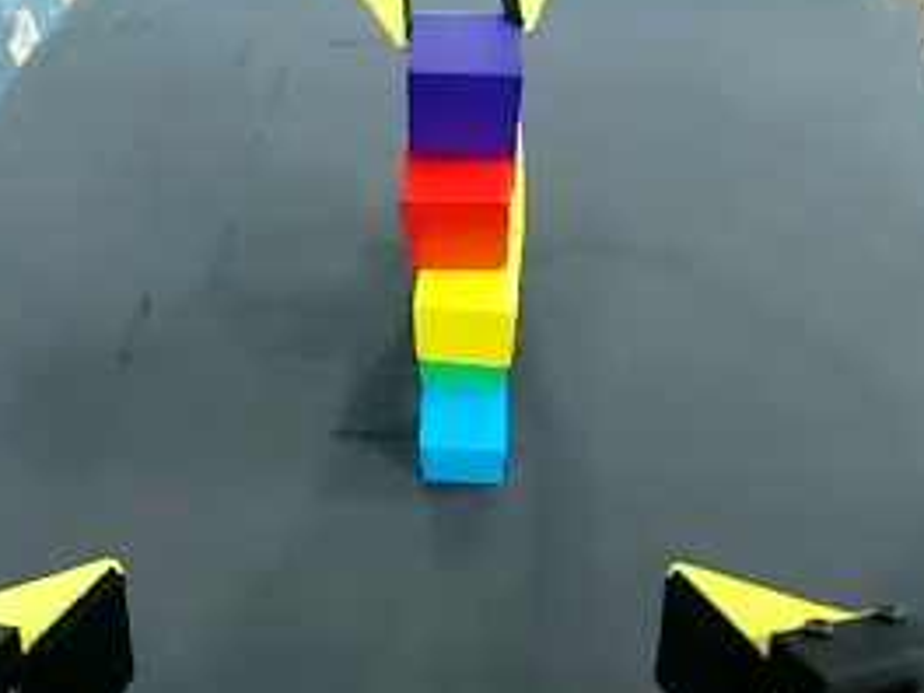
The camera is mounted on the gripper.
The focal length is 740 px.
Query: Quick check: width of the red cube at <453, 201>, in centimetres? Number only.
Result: 2.9
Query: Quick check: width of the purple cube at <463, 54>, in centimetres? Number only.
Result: 2.8
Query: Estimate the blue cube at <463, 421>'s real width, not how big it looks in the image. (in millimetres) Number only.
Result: 30
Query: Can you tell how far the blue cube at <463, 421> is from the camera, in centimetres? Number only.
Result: 25.4
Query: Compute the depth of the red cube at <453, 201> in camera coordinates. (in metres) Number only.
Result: 0.196
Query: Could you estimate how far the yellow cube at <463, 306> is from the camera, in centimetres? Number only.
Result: 21.3
